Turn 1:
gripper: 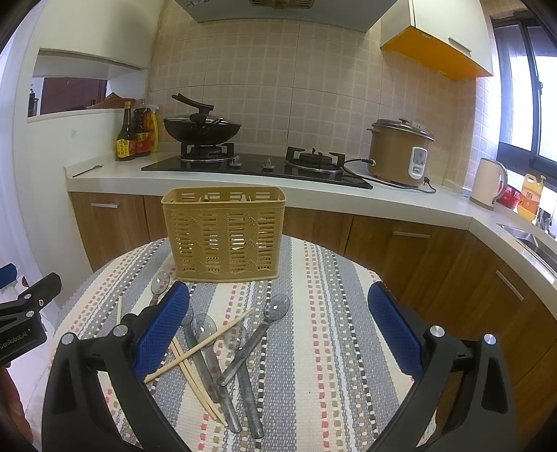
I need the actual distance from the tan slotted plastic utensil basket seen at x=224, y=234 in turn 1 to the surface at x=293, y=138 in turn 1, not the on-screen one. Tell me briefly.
The distance is about 84.5 cm.
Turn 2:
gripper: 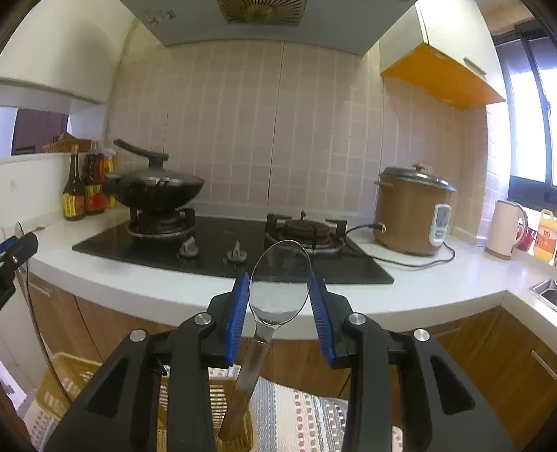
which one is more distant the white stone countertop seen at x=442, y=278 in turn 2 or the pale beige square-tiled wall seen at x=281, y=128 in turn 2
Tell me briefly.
The pale beige square-tiled wall is farther.
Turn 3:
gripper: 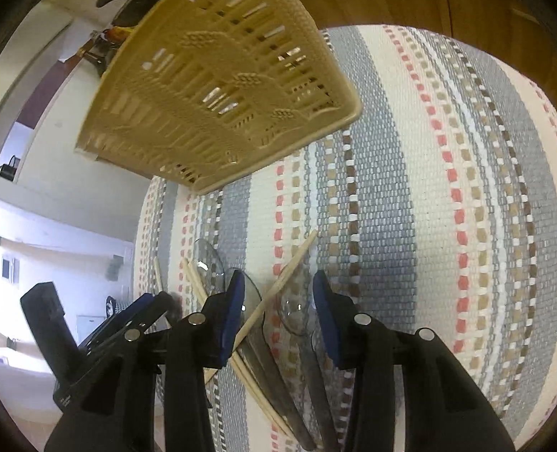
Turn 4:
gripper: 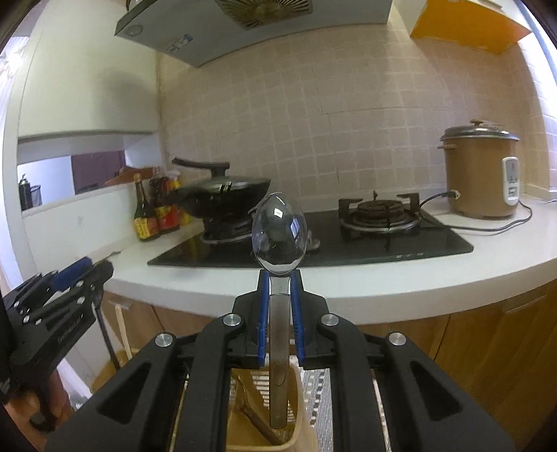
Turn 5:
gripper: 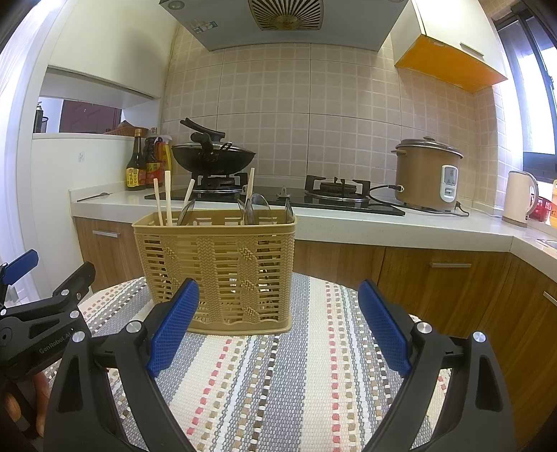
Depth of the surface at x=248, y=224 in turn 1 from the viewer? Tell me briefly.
Maybe 32.1 cm.
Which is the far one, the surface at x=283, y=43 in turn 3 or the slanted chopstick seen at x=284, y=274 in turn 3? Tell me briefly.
The slanted chopstick seen at x=284, y=274 in turn 3 is farther.
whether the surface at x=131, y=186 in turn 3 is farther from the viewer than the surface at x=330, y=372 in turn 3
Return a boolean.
True
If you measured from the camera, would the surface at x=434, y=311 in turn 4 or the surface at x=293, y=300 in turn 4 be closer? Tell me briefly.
the surface at x=293, y=300 in turn 4
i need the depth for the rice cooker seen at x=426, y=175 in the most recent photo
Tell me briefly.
Approximately 60.3 cm.
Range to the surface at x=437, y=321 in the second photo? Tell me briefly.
Its depth is about 31.6 cm.
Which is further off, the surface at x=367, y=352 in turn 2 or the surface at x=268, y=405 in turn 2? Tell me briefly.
The surface at x=268, y=405 in turn 2, I'd say.
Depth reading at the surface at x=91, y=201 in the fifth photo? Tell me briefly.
Close to 53.4 cm.
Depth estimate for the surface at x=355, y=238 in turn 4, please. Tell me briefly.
I'd estimate 44.1 cm.
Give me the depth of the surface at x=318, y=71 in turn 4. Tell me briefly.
69.0 cm from the camera.
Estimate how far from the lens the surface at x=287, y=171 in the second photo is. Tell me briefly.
82.6 cm or so.
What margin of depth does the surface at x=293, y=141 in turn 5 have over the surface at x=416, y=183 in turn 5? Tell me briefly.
31.7 cm, approximately.
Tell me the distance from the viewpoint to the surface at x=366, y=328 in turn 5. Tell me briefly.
The depth is 25.5 cm.
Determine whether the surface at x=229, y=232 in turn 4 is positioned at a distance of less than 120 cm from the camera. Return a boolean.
True
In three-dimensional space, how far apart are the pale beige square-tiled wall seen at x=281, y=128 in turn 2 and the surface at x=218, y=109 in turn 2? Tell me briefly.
Roughly 26.1 cm in a straight line.
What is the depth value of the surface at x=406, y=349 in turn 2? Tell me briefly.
6.3 cm from the camera.
